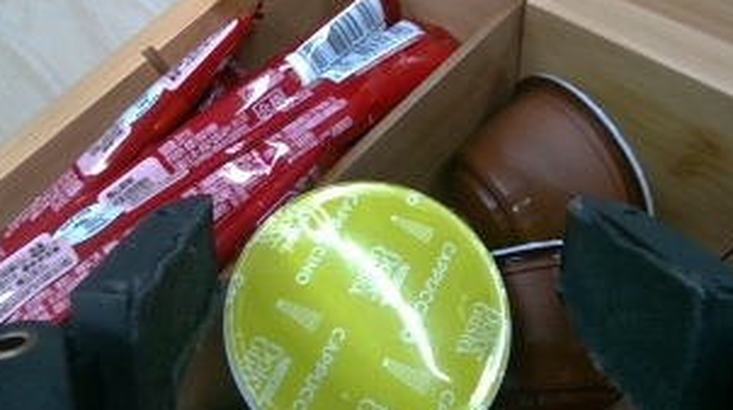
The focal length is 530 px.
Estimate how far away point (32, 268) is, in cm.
11.1
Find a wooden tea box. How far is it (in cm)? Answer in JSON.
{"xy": [702, 129], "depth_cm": 10.9}
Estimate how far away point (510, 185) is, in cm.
12.4
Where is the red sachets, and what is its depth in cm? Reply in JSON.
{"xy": [192, 166], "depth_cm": 12.3}
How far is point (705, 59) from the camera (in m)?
0.105
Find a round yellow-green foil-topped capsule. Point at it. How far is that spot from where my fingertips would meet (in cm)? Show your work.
Where the fingertips would meet: at (382, 222), depth ≈ 11.2 cm
Round yellow-green foil-topped capsule: at (370, 321), depth ≈ 9.6 cm
Ahead = object depth − fingertip depth = 9.6 − 11.2 = -1.6 cm
Right of the fingertips ≈ -0.4 cm
Down from the fingertips ≈ 1.7 cm
Straight-line distance = √(ahead² + right² + down²) = √((-1.6)² + (-0.4)² + 1.7²) = 2.4 cm
